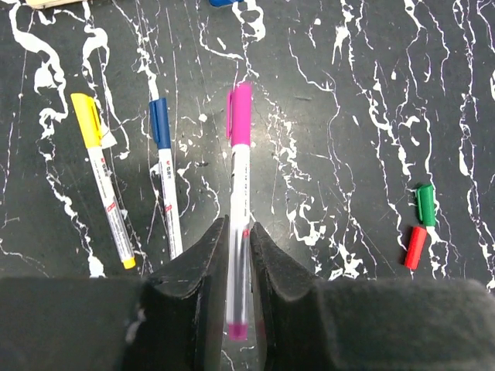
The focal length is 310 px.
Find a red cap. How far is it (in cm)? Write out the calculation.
Location: (418, 237)
Opposite edges: (409, 267), (421, 226)
Span in pixels = sqrt((421 - 409)^2 + (267 - 226)^2) = 43 px
Actual span: about 4.2 cm
Distance = focal length * actual span / span in pixels = 310 * 4.2 / 43 = 30.3 cm
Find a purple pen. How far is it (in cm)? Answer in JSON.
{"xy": [240, 291], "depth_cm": 14.9}
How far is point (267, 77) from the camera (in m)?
0.265
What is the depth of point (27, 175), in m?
0.232
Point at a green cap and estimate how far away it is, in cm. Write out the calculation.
Location: (425, 196)
Opposite edges: (424, 185), (428, 226)
Span in pixels = sqrt((428 - 424)^2 + (226 - 185)^2) = 41 px
Actual span: about 4.1 cm
Distance = focal length * actual span / span in pixels = 310 * 4.1 / 41 = 31.0 cm
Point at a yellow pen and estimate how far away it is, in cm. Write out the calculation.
Location: (85, 107)
Opposite edges: (80, 93), (132, 268)
Span in pixels = sqrt((132 - 80)^2 + (268 - 93)^2) = 183 px
Actual span: about 14.1 cm
Distance = focal length * actual span / span in pixels = 310 * 14.1 / 183 = 23.9 cm
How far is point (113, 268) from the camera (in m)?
0.250
